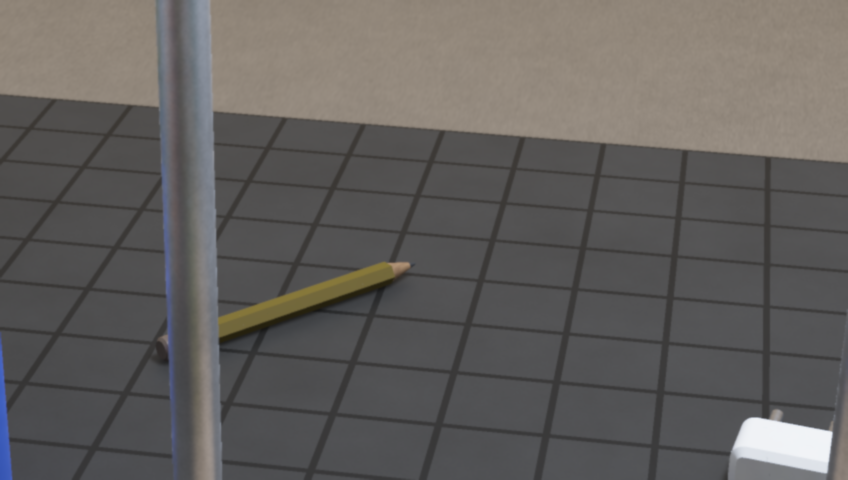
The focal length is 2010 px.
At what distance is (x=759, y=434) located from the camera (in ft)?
2.05

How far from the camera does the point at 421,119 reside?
2.51 metres

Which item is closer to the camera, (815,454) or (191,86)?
(191,86)

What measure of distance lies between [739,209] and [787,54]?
1.99 metres

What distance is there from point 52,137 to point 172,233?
1.219 ft

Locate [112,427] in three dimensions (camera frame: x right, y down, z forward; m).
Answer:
(-0.101, 0.061, 0.652)

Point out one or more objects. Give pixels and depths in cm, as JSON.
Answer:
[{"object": "plug", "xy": [779, 451], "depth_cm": 61.5}]

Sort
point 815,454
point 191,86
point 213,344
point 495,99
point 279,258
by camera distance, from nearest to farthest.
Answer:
point 191,86, point 213,344, point 815,454, point 279,258, point 495,99

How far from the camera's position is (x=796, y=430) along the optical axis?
2.055 ft

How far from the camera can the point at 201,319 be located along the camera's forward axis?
0.52 meters

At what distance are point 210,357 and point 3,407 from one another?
0.10 m

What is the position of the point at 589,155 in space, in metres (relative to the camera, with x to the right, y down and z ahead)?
(0.071, -0.036, 0.860)

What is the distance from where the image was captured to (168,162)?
0.50m

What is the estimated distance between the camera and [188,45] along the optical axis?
0.49 metres

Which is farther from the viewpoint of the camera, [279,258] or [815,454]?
[279,258]

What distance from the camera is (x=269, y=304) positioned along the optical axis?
28.08 inches

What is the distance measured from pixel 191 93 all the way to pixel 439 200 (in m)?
0.33

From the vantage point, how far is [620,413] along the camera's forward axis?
0.67m
